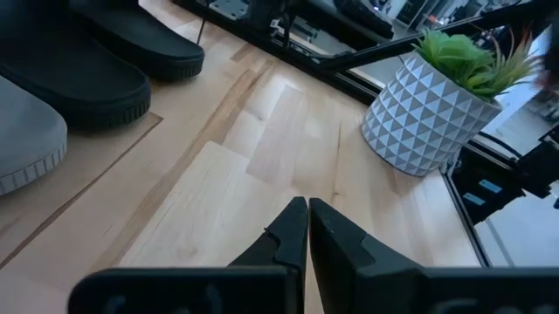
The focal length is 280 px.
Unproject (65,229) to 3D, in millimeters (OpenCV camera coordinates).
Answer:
(-103, 34, 134)

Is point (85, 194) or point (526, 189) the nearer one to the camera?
point (85, 194)

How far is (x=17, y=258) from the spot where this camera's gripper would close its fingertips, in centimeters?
12.5

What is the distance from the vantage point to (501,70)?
30.7 centimetres

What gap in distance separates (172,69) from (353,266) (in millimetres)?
257

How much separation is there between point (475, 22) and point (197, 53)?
0.36 metres

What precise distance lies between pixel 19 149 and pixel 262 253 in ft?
0.47

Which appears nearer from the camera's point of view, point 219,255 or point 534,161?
point 219,255

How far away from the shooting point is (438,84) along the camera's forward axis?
11.28 inches

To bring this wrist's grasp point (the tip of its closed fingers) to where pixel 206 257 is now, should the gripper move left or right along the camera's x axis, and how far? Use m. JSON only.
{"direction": "left", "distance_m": 0.051}

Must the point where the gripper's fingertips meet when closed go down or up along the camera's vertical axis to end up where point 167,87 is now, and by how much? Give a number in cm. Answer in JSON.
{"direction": "up", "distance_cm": 8.4}

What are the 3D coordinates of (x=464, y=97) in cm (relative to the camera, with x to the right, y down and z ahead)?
(18.4, -6.3, 28.3)

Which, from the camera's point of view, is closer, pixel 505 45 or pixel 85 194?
pixel 85 194

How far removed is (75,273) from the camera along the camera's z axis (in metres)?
0.12

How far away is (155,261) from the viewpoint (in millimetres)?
142

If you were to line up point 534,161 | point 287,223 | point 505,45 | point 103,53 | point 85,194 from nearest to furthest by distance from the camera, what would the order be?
point 287,223, point 85,194, point 103,53, point 505,45, point 534,161

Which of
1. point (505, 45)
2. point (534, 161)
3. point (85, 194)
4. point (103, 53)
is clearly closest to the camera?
point (85, 194)

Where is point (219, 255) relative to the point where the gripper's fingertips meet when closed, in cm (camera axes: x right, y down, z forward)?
(-4.5, 3.5, 4.9)

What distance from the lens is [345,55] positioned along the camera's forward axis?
0.45 meters

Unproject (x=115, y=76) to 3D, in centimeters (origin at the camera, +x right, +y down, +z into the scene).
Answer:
(-12.7, -6.4, 21.5)

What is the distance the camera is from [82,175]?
6.17 inches

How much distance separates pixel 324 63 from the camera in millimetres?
446

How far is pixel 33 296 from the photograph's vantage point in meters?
0.11

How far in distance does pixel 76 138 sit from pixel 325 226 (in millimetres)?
171

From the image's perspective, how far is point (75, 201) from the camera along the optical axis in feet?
0.48

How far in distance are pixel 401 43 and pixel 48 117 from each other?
43.2 centimetres

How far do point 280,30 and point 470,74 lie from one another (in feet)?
0.95
